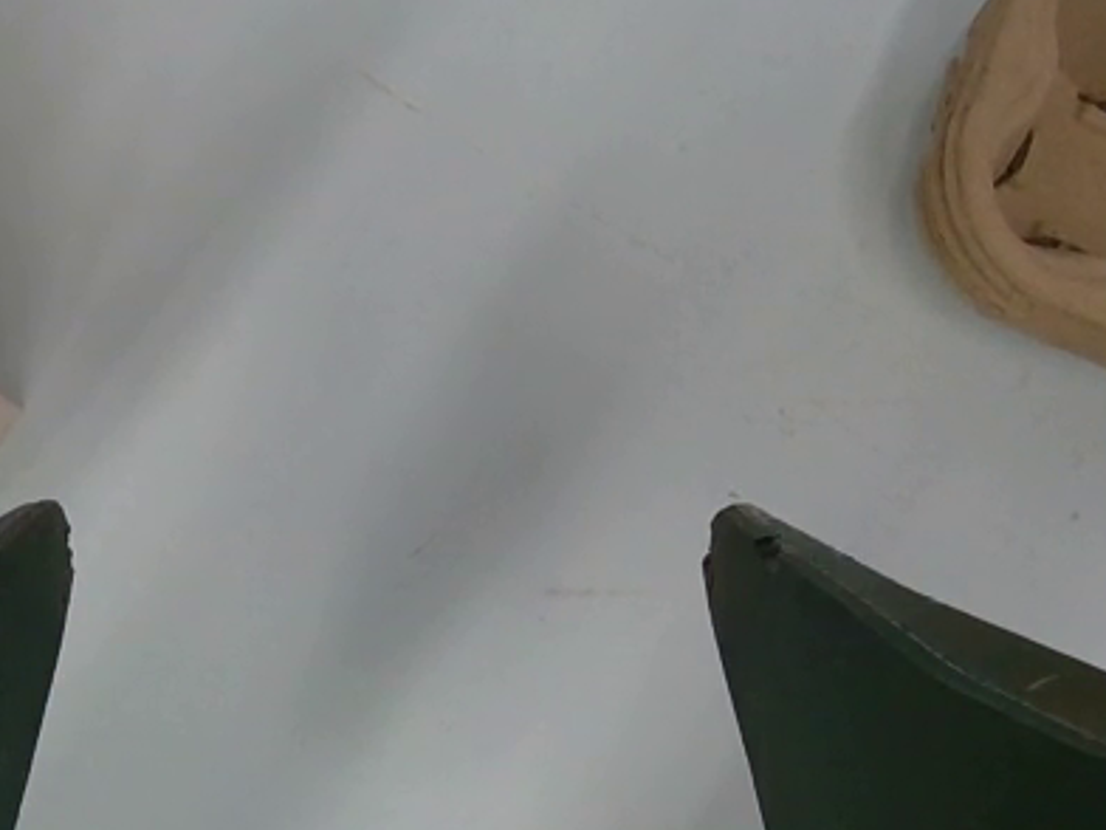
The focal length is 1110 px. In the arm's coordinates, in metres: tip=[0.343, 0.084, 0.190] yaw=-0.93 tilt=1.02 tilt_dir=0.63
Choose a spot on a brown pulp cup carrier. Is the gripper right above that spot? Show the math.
Brown pulp cup carrier: at (1104, 167)
Going straight down, the gripper lands at: (383, 537)
Gap right in the picture: about 0.203 m
Gap up in the picture: about 0.101 m
Picture right, in the arm's axes = (cos(yaw), sin(yaw)) = (cos(-0.93), sin(-0.93)) = (0.598, -0.802)
Picture up, in the arm's axes = (-sin(yaw), cos(yaw)) = (0.802, 0.598)
Move = gap right * picture right + gap up * picture up = 0.203 * (0.598, -0.802) + 0.101 * (0.802, 0.598) = (0.202, -0.102) m
Goal = tip + move = (0.343, 0.084) + (0.202, -0.102) = (0.545, -0.018) m
Length of the move = sqrt(0.202^2 + (-0.102)^2) = 0.226 m
Lined up (within 0.02 m)? 0.226 >= 0.02, so no
